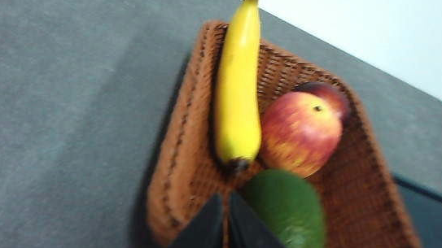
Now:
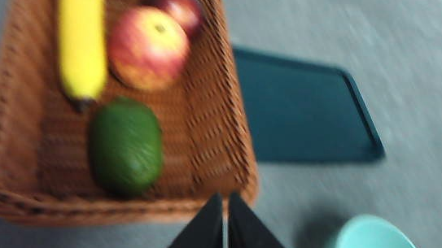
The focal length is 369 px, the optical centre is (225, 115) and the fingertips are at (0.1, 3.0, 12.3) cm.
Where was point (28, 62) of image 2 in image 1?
[196, 120]
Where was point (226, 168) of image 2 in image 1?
out of view
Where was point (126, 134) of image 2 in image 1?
[289, 197]
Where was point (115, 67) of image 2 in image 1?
[267, 146]
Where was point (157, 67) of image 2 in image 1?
[312, 148]
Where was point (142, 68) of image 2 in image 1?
[298, 147]
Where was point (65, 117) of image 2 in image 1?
[211, 183]
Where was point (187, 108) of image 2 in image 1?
[331, 208]
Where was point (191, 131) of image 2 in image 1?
[338, 234]
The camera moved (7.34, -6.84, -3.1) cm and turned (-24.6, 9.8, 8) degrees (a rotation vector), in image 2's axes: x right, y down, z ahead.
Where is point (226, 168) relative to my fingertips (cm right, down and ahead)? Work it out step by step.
In image 1: out of view, so can't triangulate
Depth ≈ 32.3 cm
Right of the camera = (x - centre x) · depth / focal length = (226 - 225) · 32.3 / 369 = 0.1 cm
Down from the camera = (y - centre y) · depth / focal length = (168 - 115) · 32.3 / 369 = 4.6 cm
Offset = (right, down, depth) - fingertips = (0.1, 4.6, 32.3) - (0.1, 3.0, 12.3) = (0.0, 1.6, 20.0) cm
Between the fingers? no
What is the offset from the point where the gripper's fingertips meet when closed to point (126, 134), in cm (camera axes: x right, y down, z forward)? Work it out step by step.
In image 1: (289, 197)
Lens distortion: small
Without the rotation = (289, 197) rotated by (24.6, -9.8, -8) degrees = (224, 31)
Disparity in y = 31 - 134 = -103 px
Pixels from centre = 31 - 115 = -84 px
Depth = (focal length · move down - pixels from centre · move ahead) / disparity = (369 · (-6.84) - (-84) · (-3.1)) / (-103) = (-2523.96 - 260.4) / (-103) = -2784.36 / (-103) = 27.0 cm
Right of the camera = (x - centre x) · depth / focal length = (126 - 225) · 27.0 / 369 = -7.2 cm
Down from the camera = (y - centre y) · depth / focal length = (134 - 115) · 27.0 / 369 = 1.4 cm
Offset = (right, down, depth) - fingertips = (-7.2, 1.4, 27.0) - (0.1, 3.0, 12.3) = (-7.3, -1.6, 14.7) cm
Between the fingers? no
